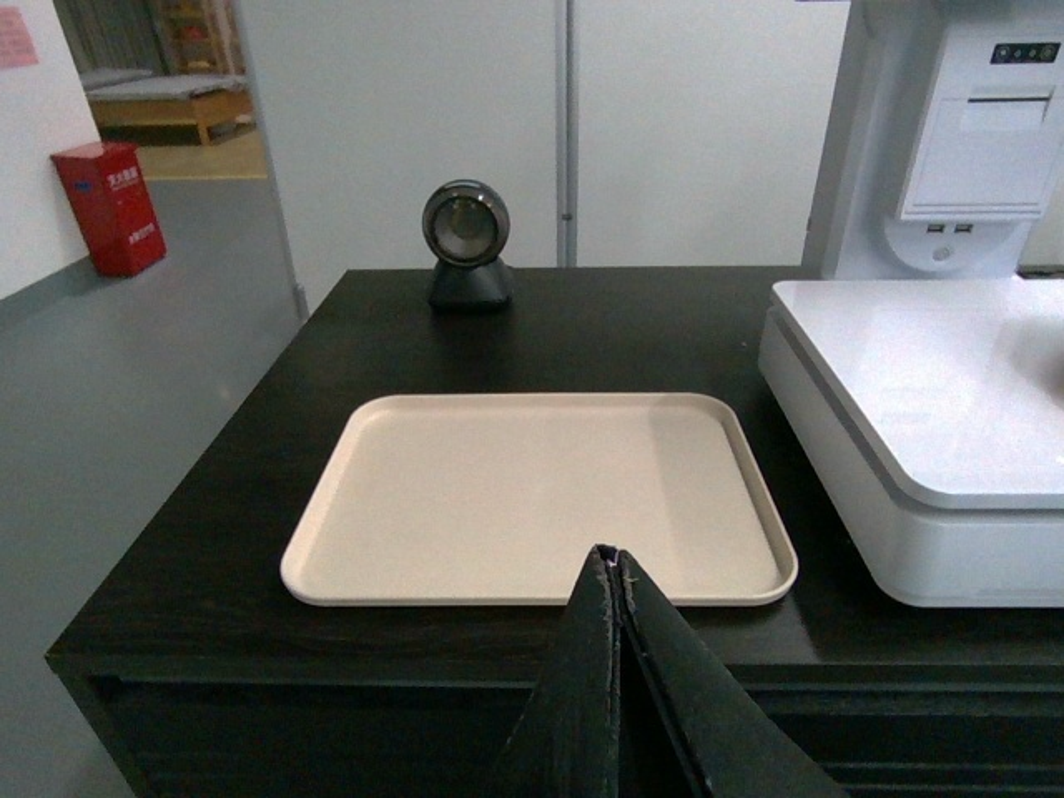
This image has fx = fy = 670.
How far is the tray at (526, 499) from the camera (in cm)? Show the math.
Physical span ~ 30.0 cm
Edges: (311, 499), (770, 499)
Span in the image = 770 - 311 = 459 px
Depth = focal length * physical span / span in the image = 670 * 30.0 / 459 = 43.8 cm
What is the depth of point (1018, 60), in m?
0.499
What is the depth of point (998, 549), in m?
0.329
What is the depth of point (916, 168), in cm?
53.8
